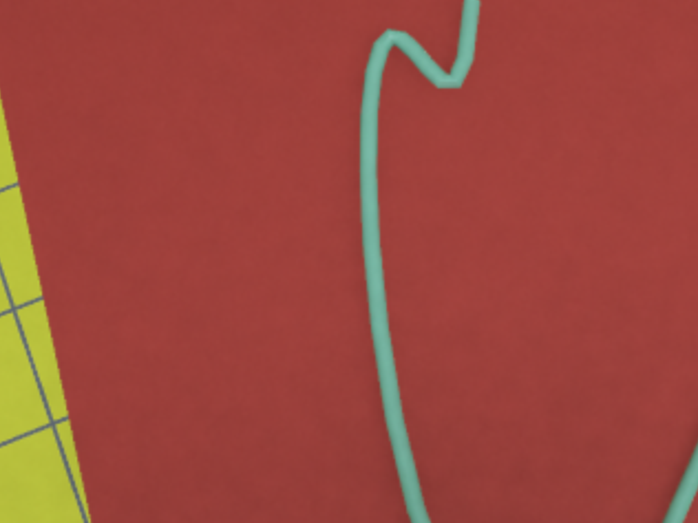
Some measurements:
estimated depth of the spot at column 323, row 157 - 10.2 inches
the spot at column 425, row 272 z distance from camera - 9.8 inches
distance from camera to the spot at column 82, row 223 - 10.2 inches
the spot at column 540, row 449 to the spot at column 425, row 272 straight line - 1.7 inches
